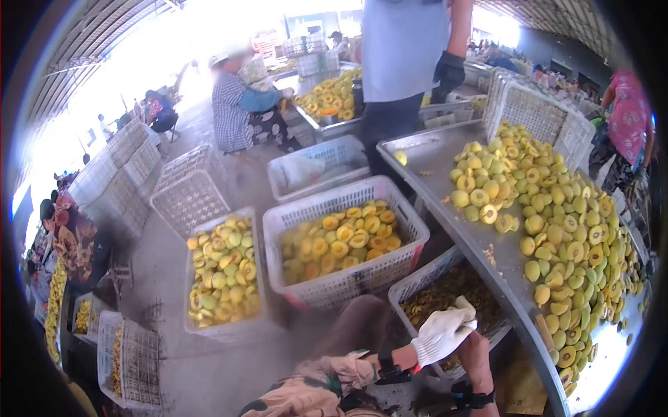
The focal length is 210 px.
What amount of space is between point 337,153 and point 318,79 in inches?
56.96

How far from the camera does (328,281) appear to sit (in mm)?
623

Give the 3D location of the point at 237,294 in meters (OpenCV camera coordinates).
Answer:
(-0.322, 0.282, 0.582)

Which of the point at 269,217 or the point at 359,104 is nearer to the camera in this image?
the point at 269,217

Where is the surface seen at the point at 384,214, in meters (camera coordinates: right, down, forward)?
(0.184, 0.036, 0.854)

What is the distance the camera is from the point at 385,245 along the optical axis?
0.721 meters

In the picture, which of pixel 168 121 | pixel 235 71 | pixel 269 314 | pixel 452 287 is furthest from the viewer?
pixel 168 121

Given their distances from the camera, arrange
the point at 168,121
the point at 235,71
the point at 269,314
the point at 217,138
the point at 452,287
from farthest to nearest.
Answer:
the point at 168,121
the point at 217,138
the point at 235,71
the point at 452,287
the point at 269,314

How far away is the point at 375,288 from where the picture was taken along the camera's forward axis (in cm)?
78.1

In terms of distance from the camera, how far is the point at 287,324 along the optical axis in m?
0.712

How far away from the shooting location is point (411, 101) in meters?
0.697

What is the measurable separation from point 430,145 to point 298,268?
0.696 m

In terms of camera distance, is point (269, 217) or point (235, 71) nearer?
point (269, 217)

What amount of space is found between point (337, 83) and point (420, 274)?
1.089m

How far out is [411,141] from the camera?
79.6cm

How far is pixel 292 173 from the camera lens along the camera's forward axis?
1082mm

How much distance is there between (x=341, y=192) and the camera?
2.717ft

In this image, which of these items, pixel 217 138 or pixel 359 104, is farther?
pixel 217 138

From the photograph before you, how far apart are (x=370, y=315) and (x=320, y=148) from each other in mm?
923

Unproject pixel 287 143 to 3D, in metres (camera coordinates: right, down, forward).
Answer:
(-0.335, -0.409, 1.328)

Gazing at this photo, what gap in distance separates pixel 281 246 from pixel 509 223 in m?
0.805

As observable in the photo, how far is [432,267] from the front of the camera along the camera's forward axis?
0.602 meters

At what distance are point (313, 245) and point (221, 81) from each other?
106.5 centimetres
